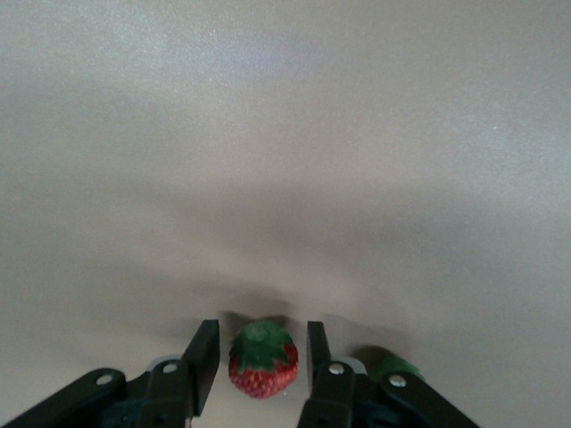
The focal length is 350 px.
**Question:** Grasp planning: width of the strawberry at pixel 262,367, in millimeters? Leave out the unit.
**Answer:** 29

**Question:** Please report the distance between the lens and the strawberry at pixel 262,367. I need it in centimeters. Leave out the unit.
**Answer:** 14.5

